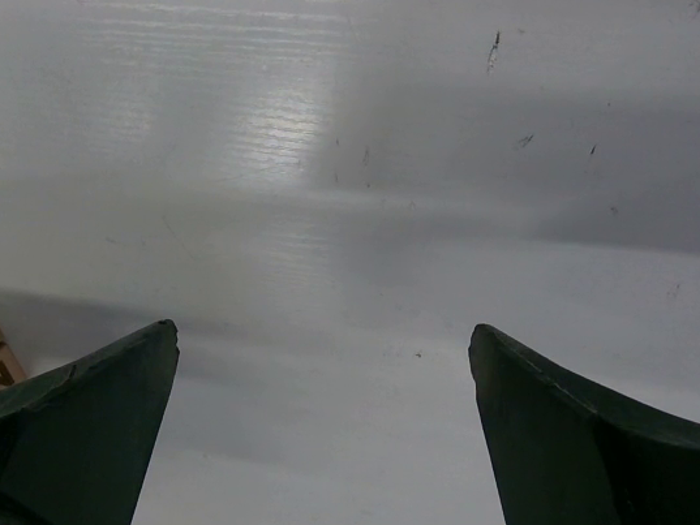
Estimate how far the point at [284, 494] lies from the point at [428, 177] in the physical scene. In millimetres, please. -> 220 millimetres
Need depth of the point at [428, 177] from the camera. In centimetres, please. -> 17.4 centimetres
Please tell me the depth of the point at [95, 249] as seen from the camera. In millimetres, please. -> 230 millimetres
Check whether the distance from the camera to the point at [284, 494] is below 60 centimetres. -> yes
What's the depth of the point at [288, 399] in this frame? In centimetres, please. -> 25.4 centimetres
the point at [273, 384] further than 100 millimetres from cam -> yes
